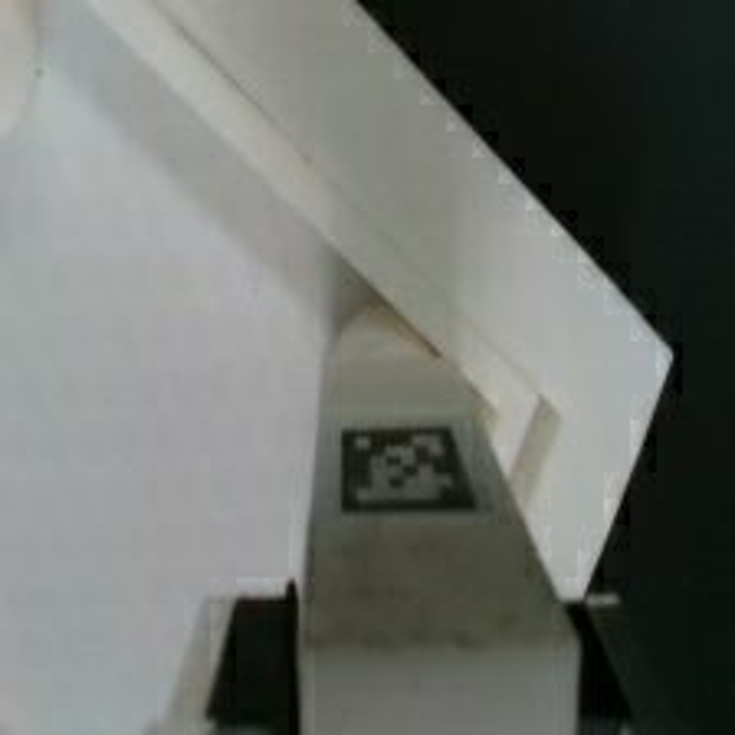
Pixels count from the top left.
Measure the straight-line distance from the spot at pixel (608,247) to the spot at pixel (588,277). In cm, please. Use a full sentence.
Going straight from the spot at pixel (608,247) to the spot at pixel (588,277) covers 3.7 cm.
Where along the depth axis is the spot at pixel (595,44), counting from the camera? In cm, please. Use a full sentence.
The z-distance from the camera to the spot at pixel (595,44) is 13.9 cm.
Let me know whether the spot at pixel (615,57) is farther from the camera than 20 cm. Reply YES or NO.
NO
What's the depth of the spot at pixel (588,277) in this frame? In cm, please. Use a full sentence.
The distance from the camera to the spot at pixel (588,277) is 11.6 cm.
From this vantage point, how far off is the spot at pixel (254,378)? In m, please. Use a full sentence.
The spot at pixel (254,378) appears at a camera distance of 0.145 m.
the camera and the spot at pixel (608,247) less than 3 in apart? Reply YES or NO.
NO
